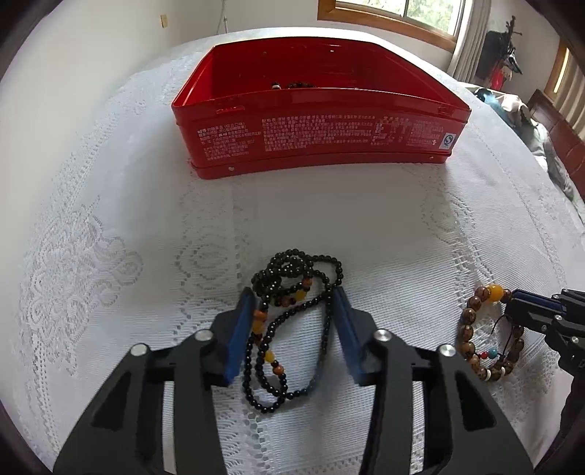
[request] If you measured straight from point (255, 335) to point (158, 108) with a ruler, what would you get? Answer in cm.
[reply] around 33.4 cm
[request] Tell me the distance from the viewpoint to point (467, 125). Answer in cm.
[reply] around 23.3 cm
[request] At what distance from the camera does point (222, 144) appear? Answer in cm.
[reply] around 14.1 cm
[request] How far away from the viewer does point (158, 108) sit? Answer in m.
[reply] around 0.246 m
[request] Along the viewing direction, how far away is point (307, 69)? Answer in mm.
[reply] around 269 mm
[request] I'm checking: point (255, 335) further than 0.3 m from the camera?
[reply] no
